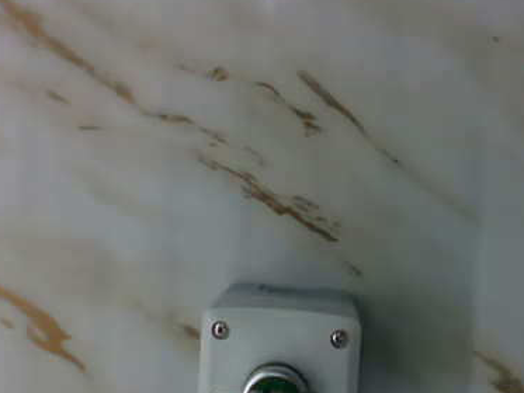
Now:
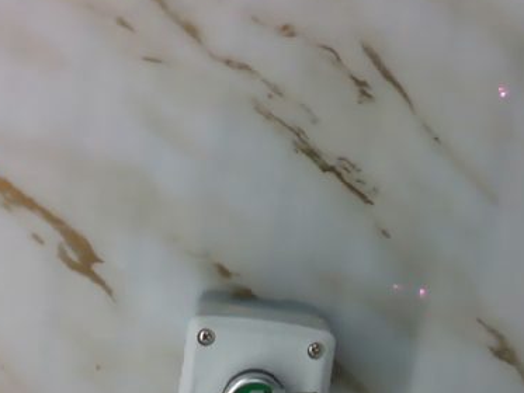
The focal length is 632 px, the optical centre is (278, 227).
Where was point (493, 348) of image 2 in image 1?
[495, 381]
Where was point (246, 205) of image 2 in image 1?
[204, 261]
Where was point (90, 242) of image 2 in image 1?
[56, 319]
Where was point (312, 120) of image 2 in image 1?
[259, 162]
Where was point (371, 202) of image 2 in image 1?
[335, 239]
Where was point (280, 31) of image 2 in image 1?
[211, 76]
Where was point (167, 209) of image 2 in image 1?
[125, 276]
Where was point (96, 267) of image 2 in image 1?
[64, 344]
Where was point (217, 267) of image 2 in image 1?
[183, 328]
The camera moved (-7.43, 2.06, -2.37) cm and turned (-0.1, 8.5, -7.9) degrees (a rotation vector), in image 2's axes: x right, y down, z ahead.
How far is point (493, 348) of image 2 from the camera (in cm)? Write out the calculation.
Same point in image 1: (495, 381)
Lens distortion: small
Without the rotation = (495, 381) rotated by (0.1, -8.5, 7.9) degrees = (373, 395)
Disparity in x = 373 - 493 = -120 px
Pixels from centre = 373 - 278 = 95 px
Depth = (focal length * move right - pixels from centre * move ahead) / disparity = (632 * (-7.43) - 95 * (-2.37)) / (-120) = (-4695.76 - (-225.15)) / (-120) = -4470.61 / (-120) = 37.3 cm
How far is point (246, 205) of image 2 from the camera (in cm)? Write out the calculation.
Same point in image 1: (204, 261)
Lens distortion: small
Without the rotation = (204, 261) rotated by (0.1, -8.5, 7.9) degrees = (103, 243)
Disparity in x = 103 - 246 = -143 px
Pixels from centre = 103 - 278 = -175 px
Depth = (focal length * move right - pixels from centre * move ahead) / disparity = (632 * (-7.43) - (-175) * (-2.37)) / (-143) = (-4695.76 - 414.75) / (-143) = -5110.51 / (-143) = 35.7 cm
